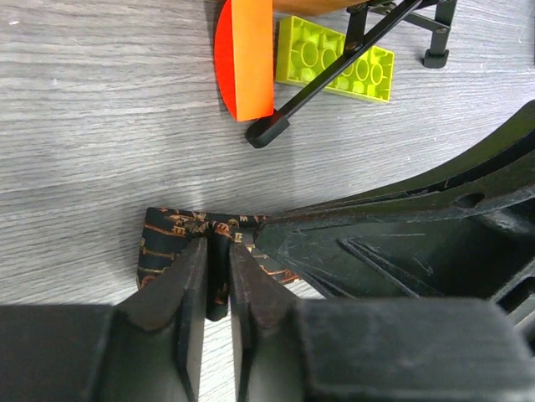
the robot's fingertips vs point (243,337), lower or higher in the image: higher
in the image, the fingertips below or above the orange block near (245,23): below
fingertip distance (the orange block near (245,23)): 10 centimeters
